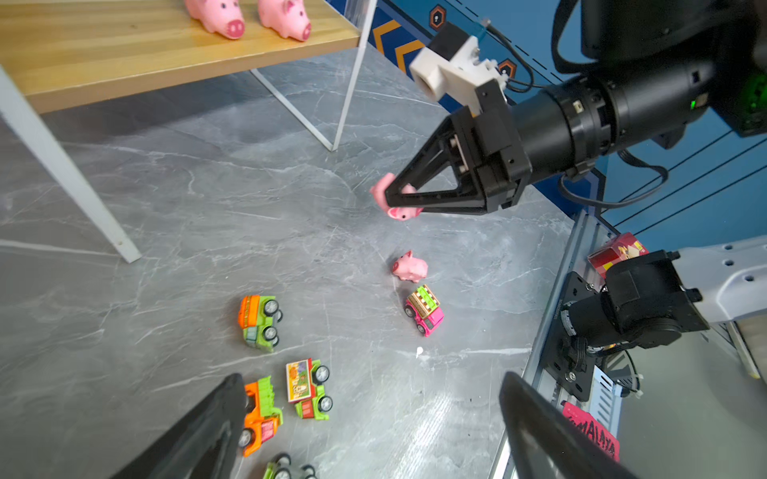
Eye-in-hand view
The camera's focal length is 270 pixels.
### To start with the leftmost of the two items in the image, which should the arm pick up, the pink truck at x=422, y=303 or the pink pig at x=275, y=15?
the pink pig

### Placing cropped thumbnails of the pink pig and the pink truck side by side in their original left-to-right order, which would be at the right end, the pink pig or the pink truck?
the pink truck

### Reading the picture downward from its upper edge, which comes last, the pink truck or the pink pig?
the pink truck

### After mirroring the image left-to-right, which would appear higher, the pink pig or the pink truck?
the pink pig

